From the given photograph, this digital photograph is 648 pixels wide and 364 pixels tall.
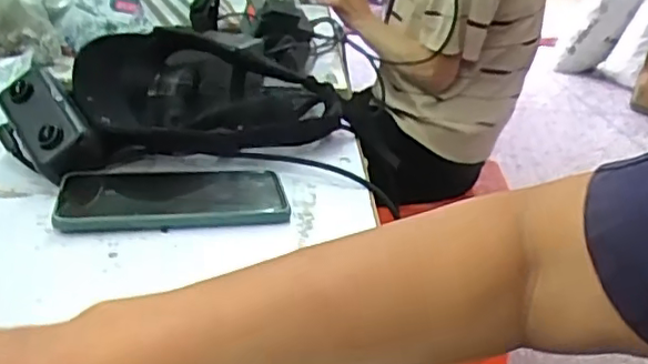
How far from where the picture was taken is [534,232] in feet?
1.011

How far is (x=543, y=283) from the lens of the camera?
0.295 meters

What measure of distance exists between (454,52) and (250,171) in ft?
2.035

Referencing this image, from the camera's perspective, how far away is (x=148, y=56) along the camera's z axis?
634 millimetres

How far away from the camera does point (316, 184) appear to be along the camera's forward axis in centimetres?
54.2

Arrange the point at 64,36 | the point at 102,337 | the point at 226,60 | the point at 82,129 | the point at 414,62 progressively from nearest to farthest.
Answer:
the point at 102,337
the point at 82,129
the point at 226,60
the point at 64,36
the point at 414,62

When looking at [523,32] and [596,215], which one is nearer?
[596,215]

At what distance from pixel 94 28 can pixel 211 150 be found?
1.197 feet

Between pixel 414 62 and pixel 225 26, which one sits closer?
pixel 225 26

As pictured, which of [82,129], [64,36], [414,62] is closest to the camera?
[82,129]

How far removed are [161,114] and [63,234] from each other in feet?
0.569

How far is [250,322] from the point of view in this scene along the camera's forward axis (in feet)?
0.901

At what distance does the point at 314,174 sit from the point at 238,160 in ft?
0.214

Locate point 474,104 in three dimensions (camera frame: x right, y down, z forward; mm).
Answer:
(252, -129, 1123)

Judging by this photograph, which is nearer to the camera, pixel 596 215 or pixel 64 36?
pixel 596 215

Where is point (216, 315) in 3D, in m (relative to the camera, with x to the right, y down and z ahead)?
(-0.043, 0.054, 0.270)

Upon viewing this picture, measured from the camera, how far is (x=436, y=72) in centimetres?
108.2

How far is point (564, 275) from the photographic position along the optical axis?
0.294m

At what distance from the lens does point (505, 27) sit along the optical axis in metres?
1.092

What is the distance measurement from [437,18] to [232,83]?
18.91 inches

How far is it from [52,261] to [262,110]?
23.3cm

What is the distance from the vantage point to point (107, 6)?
2.652 feet

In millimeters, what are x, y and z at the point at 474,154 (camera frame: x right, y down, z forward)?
(259, -47, 1155)
